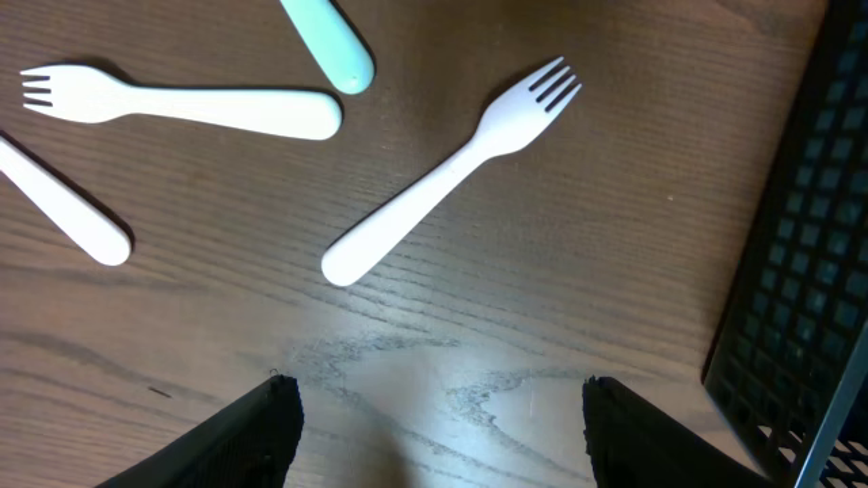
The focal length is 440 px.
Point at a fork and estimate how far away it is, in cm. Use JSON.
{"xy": [520, 114], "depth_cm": 20.7}
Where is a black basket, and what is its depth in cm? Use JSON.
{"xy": [788, 368], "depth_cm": 18.3}
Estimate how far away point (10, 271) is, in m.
0.242
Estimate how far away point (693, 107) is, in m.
0.212
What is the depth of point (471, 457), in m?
0.261
